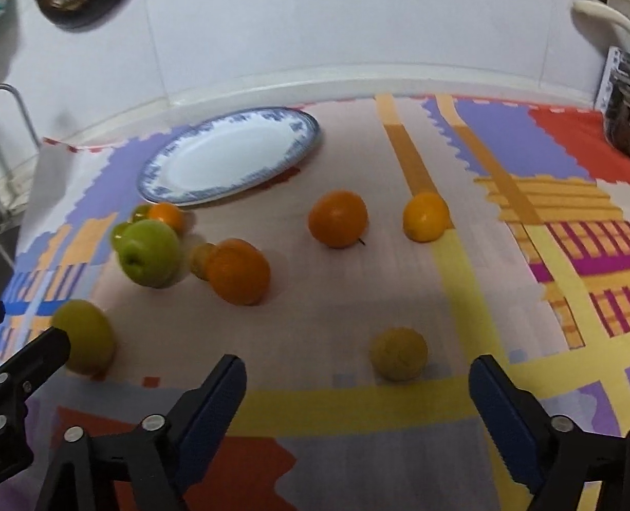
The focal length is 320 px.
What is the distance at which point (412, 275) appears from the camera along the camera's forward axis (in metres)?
0.199

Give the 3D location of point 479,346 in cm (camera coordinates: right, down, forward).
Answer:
(9.2, 5.2, 15.7)

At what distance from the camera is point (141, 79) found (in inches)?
15.01

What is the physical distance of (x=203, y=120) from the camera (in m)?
0.428

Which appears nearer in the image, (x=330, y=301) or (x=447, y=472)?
(x=447, y=472)

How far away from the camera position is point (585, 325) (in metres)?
0.148

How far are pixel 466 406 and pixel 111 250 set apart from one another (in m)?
0.315

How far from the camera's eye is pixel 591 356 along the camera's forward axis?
0.438 ft

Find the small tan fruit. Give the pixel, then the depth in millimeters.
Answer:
(399,354), 142 millimeters

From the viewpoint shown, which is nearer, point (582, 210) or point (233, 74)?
point (582, 210)

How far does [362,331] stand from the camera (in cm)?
17.6

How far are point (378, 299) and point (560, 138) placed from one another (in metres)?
0.384

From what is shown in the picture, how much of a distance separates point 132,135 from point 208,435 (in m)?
0.514

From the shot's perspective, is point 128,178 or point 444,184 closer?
point 444,184

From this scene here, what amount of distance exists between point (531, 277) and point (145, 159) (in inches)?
18.26

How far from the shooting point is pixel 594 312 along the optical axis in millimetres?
153

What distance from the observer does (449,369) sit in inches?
5.95

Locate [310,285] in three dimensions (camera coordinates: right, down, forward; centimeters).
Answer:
(-0.3, 1.9, 20.4)
